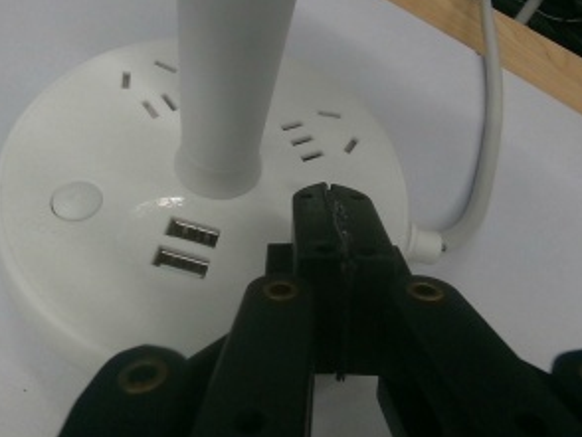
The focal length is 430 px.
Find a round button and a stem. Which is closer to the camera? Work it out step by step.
Round button: at (76, 200), depth ≈ 10.7 cm
Stem: at (236, 74), depth ≈ 7.0 cm
Depths: 7.0 < 10.7
Closer to the camera: stem
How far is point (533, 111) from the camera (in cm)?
21.2
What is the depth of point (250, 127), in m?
0.085
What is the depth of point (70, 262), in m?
0.099
